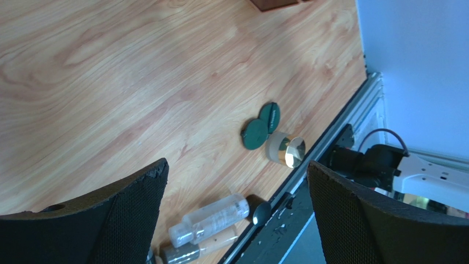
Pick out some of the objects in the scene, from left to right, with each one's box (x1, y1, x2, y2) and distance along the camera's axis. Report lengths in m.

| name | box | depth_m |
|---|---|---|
| clear bottle with black cap | [160, 225, 238, 264] | 0.316 |
| clear plastic bottle | [169, 193, 249, 248] | 0.310 |
| green round disc | [241, 119, 268, 150] | 0.385 |
| green round disc | [259, 102, 280, 134] | 0.401 |
| gold metallic cup | [266, 132, 306, 168] | 0.389 |

